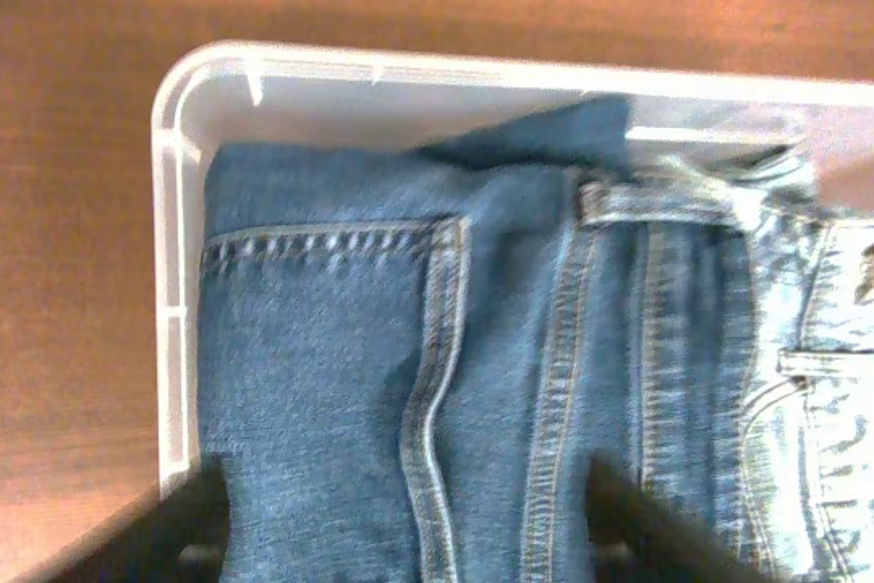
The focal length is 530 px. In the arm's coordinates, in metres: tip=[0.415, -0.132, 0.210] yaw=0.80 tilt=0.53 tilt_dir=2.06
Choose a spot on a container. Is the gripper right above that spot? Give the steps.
Container: at (245, 89)
Where the gripper would land: (360, 396)
Offset right in the picture ≈ -0.042 m
Offset up in the picture ≈ 0.108 m
Picture right, in the arm's axes = (cos(yaw), sin(yaw)) = (cos(0.80), sin(0.80)) = (0.697, 0.717)
Picture up, in the arm's axes = (-sin(yaw), cos(yaw)) = (-0.717, 0.697)
Move = offset right * picture right + offset up * picture up = -0.042 * (0.697, 0.717) + 0.108 * (-0.717, 0.697) = (-0.107, 0.045) m
New position = tip + move = (0.415, -0.132) + (-0.107, 0.045) = (0.308, -0.087) m
Length of the move = sqrt((-0.107)^2 + 0.045^2) = 0.116 m
Lined up (within 0.02 m)? 0.116 >= 0.02, so no
